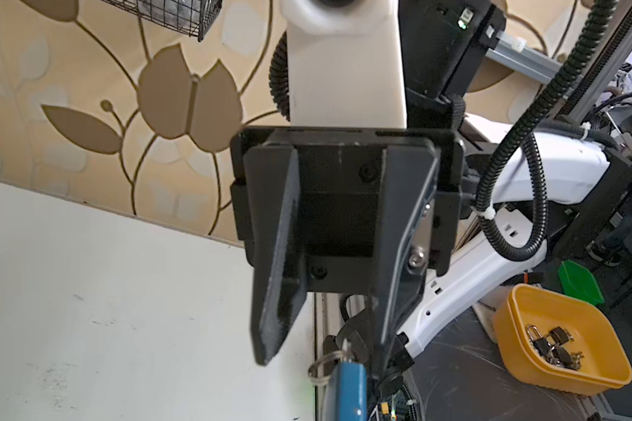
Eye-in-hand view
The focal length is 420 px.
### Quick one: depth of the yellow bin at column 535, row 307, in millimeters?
811 millimeters.

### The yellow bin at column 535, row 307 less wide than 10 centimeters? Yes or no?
No.

